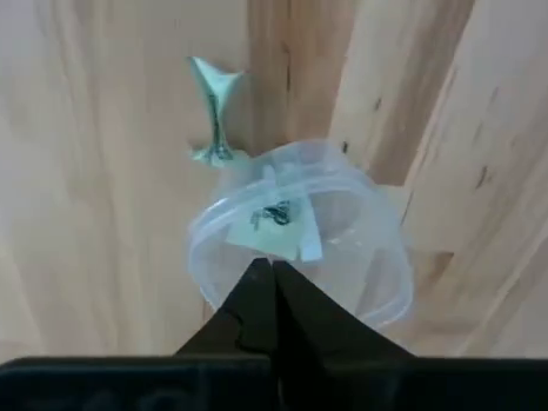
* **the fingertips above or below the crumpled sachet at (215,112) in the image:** Below
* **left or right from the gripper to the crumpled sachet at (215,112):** Left
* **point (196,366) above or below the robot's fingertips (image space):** Below
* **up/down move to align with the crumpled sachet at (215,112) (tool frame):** 4.0 centimeters up
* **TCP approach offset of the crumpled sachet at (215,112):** 8.7 centimeters
